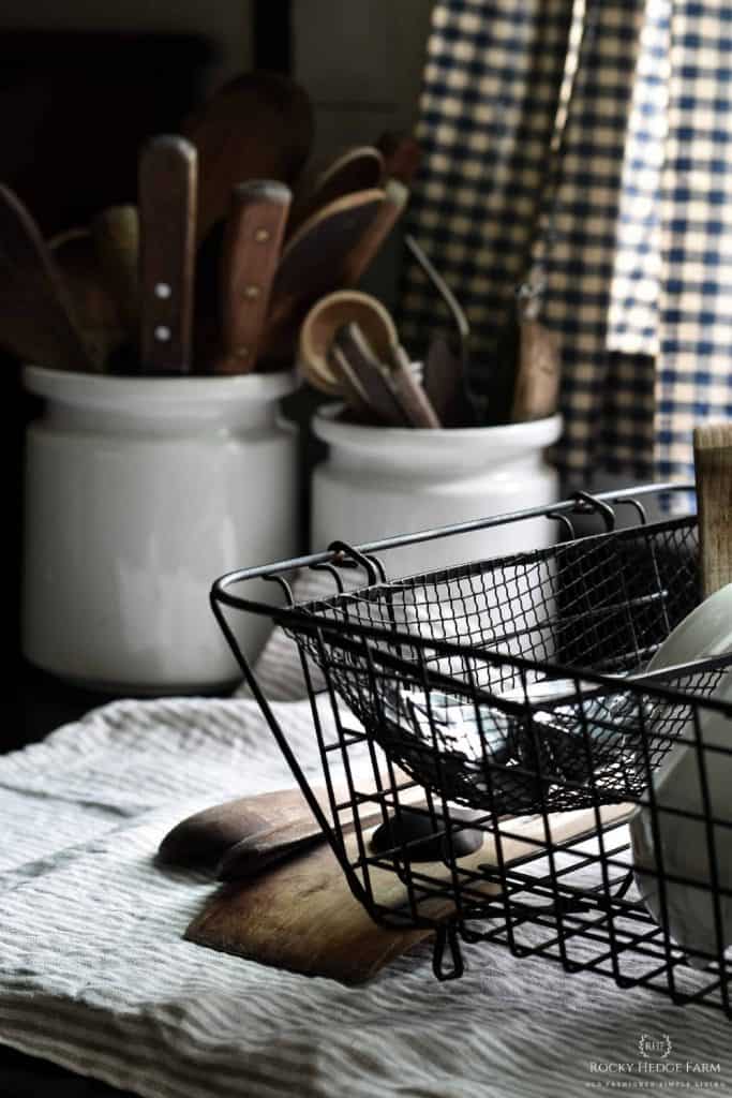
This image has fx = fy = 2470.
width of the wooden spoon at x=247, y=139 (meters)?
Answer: 0.071 meters.
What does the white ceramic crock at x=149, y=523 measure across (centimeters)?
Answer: 15.5 centimeters.
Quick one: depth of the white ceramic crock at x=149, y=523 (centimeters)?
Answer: 139.6 centimeters.
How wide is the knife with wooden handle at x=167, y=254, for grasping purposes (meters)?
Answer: 0.029 meters.
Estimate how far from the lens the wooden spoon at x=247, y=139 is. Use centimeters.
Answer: 149.7 centimeters.
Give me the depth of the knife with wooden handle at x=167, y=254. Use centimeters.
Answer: 134.9 centimeters.
